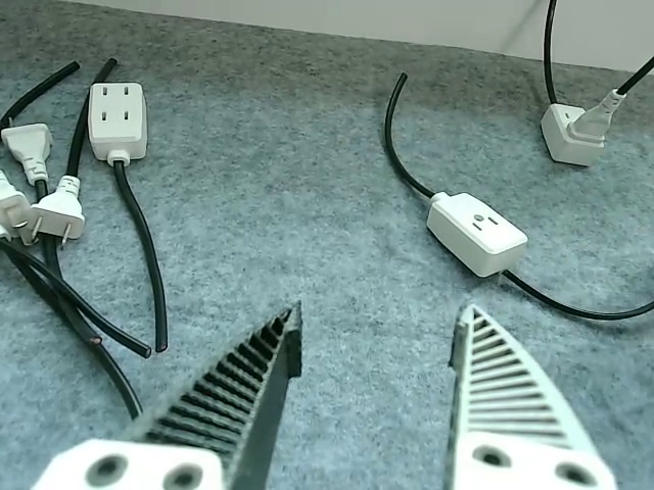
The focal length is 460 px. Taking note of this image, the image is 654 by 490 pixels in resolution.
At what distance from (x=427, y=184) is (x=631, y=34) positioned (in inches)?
10.86

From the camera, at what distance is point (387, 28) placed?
0.405m

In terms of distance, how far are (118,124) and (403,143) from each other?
18.2 cm

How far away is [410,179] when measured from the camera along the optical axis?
0.291 m

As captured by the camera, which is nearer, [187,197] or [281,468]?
[281,468]

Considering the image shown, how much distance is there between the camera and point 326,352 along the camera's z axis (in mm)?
210

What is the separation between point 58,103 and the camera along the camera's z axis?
298 mm

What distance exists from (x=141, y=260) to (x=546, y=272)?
0.218 meters

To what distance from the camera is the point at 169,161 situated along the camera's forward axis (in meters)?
0.276

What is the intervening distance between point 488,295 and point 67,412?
0.201 meters

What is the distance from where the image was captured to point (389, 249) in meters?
0.256

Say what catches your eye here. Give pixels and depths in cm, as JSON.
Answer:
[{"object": "single outlet", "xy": [476, 232], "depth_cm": 24.1}]

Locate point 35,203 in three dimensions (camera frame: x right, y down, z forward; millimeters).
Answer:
(-152, -22, 241)

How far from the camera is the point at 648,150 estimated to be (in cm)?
36.1

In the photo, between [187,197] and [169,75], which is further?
[169,75]

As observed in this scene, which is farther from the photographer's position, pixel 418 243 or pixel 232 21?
pixel 232 21

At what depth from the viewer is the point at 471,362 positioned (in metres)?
0.104

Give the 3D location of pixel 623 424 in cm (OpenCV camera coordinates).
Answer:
(13.4, 8.0, 20.8)
